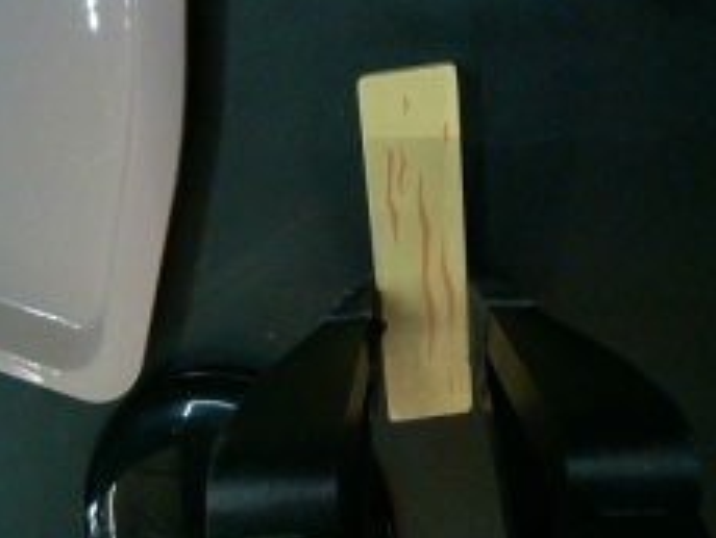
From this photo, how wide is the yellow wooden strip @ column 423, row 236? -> 2.3 centimeters
